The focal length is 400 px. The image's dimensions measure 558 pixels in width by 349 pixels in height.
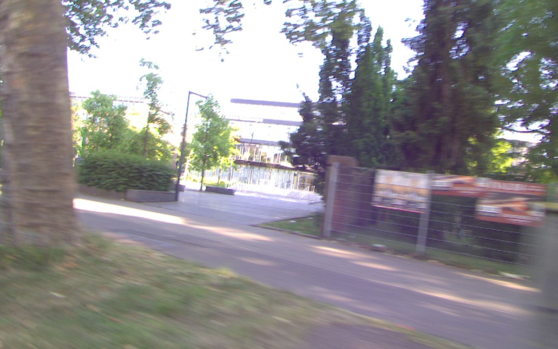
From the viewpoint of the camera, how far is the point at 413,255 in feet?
29.2

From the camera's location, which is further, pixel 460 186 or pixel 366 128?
pixel 366 128

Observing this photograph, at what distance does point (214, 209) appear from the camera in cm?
1623

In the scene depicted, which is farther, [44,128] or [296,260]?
[296,260]

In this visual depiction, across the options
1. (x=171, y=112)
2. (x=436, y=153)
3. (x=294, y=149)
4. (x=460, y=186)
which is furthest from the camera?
(x=171, y=112)

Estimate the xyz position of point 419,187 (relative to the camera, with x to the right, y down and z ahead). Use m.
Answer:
(3.26, 0.29, 9.06)

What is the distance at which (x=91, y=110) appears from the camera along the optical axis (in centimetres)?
3681

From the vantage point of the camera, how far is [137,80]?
84.0ft

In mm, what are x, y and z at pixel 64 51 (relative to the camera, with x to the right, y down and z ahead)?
(-2476, -1361, 5026)

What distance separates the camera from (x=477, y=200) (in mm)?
9850

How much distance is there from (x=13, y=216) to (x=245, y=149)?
7661cm

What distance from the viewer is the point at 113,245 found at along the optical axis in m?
6.45

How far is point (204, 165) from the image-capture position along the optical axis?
32.0 metres

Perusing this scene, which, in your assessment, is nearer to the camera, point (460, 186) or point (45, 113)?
point (45, 113)

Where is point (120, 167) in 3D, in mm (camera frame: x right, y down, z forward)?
(-5826, -234, 15540)

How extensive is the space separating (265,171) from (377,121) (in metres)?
50.7

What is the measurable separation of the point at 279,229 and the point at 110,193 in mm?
7494

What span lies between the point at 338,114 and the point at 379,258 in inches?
356

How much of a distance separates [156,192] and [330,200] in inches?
351

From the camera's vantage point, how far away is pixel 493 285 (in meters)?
6.82

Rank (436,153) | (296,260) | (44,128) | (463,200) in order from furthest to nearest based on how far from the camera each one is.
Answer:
(436,153)
(463,200)
(296,260)
(44,128)

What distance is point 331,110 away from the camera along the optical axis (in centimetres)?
1696

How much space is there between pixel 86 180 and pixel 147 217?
690 cm
